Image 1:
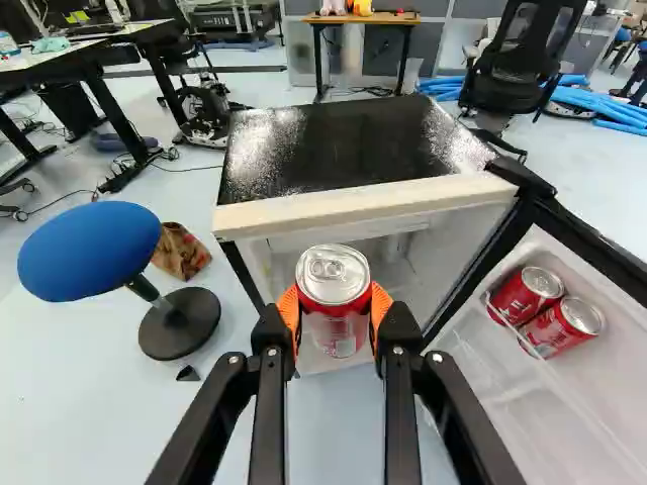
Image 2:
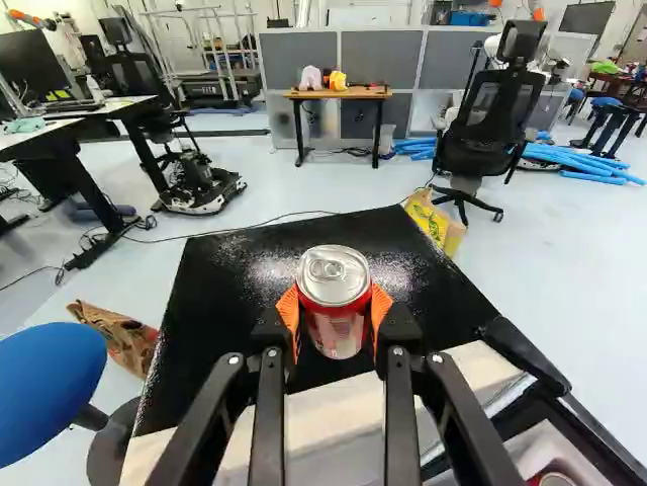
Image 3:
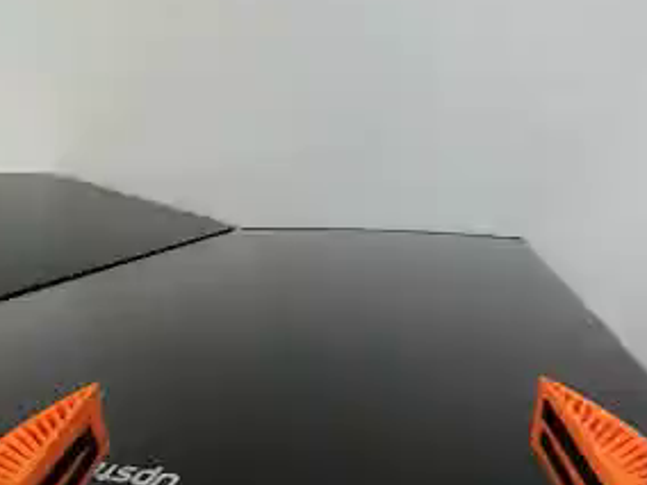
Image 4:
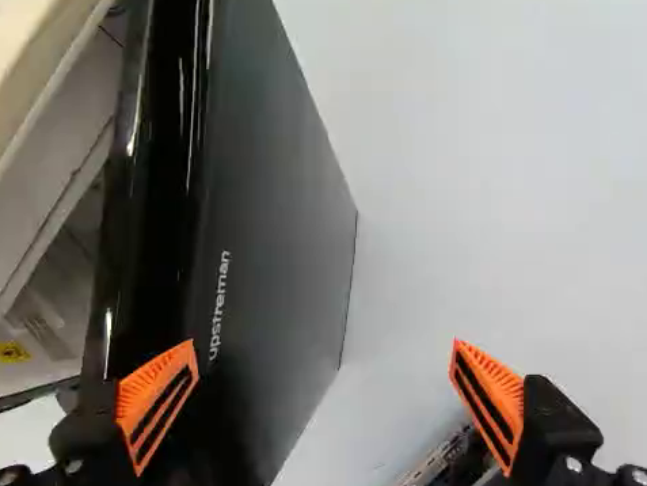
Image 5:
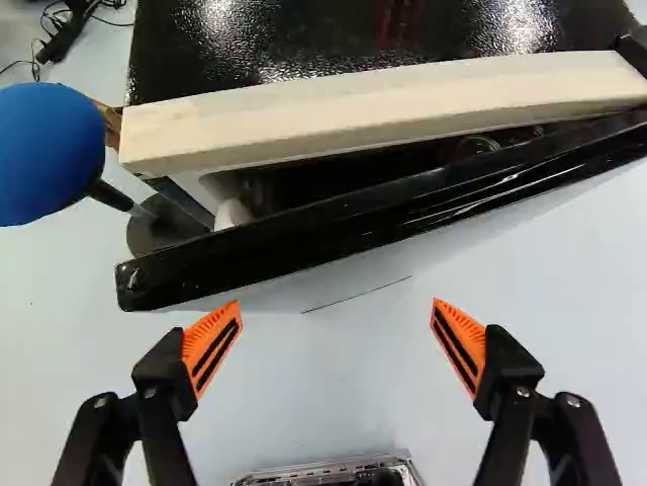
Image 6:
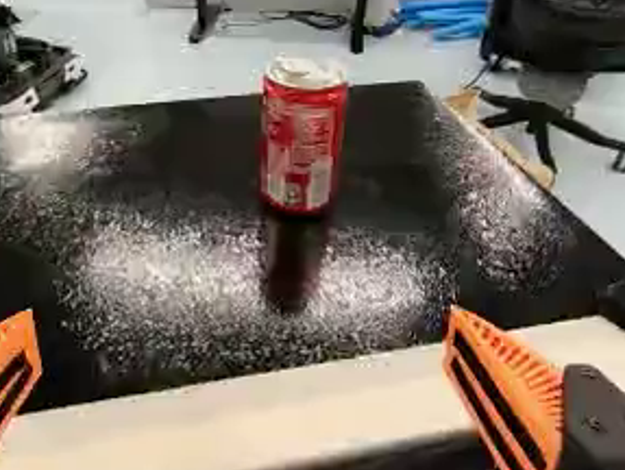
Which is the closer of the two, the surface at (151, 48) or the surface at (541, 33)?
surface at (541, 33)
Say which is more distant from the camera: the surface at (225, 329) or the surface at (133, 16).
surface at (133, 16)
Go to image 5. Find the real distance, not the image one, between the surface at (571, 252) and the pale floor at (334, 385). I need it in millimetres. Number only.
1085
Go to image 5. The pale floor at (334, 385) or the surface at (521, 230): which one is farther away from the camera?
surface at (521, 230)
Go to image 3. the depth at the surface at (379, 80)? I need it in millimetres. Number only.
858
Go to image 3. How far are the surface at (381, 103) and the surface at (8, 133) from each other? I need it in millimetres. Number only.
706
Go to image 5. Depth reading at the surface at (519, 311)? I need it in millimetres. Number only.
910
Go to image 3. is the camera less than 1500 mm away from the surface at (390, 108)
yes
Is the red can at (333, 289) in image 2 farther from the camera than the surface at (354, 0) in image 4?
no
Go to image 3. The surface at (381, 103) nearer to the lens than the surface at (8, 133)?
yes
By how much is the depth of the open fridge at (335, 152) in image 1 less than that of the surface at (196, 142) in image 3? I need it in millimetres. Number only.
519
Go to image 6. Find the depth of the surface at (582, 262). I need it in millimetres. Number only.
389
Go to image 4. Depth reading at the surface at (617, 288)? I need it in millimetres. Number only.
785
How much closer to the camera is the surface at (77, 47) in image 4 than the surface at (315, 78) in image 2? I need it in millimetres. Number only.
2135
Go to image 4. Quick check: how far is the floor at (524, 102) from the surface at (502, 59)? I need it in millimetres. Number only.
135
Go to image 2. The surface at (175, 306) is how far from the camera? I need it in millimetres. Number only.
360
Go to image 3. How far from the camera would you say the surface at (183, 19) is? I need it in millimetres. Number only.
920
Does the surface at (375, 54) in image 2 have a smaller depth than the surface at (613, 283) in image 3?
no
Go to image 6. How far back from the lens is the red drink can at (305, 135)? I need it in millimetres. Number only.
354
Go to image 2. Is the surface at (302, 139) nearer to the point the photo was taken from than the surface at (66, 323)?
no
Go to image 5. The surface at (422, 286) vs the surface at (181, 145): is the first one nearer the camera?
no
